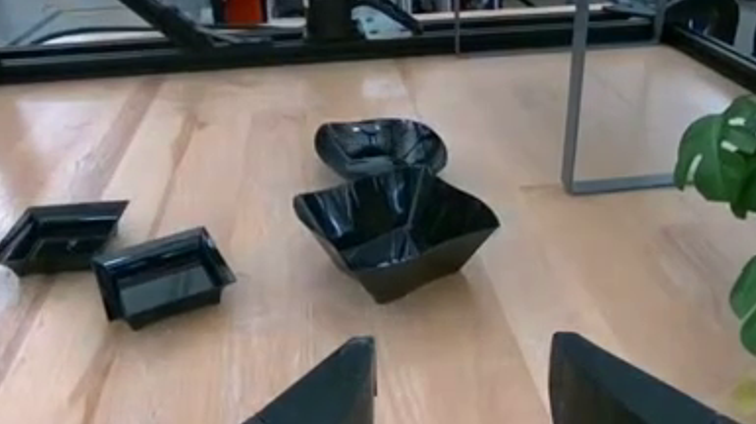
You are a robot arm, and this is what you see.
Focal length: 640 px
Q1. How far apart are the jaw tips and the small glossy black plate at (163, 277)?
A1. About 26.0 centimeters from the small glossy black plate at (163, 277).

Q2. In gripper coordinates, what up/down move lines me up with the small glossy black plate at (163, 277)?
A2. In gripper coordinates, the vertical correction needed to align with the small glossy black plate at (163, 277) is 7.5 centimeters down.

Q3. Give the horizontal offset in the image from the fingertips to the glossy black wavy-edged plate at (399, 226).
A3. Just about 0.6 centimeters left.

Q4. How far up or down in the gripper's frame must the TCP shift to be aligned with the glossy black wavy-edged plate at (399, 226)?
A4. The up/down offset of the glossy black wavy-edged plate at (399, 226) from the tool axis, in gripper coordinates, is 6.3 centimeters down.

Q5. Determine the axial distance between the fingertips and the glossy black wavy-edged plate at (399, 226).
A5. It's 25.8 centimeters.

